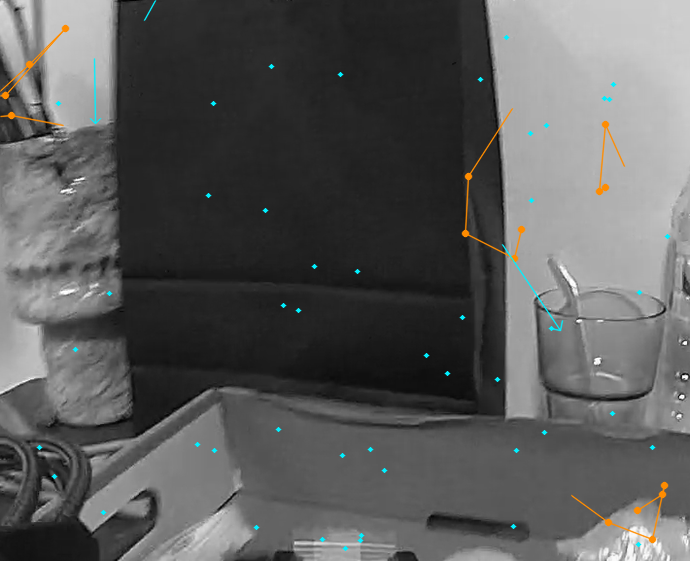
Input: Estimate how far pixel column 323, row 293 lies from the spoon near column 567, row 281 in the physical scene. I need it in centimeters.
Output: 17.6
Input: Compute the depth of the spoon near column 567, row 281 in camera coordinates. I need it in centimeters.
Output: 49.2
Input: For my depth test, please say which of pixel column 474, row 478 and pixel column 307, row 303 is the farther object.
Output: pixel column 307, row 303
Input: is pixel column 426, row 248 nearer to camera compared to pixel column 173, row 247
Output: yes
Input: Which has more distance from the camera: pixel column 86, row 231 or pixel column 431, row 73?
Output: pixel column 86, row 231
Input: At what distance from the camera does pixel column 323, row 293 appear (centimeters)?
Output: 44.3
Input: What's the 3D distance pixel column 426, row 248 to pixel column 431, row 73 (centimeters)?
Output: 9.9
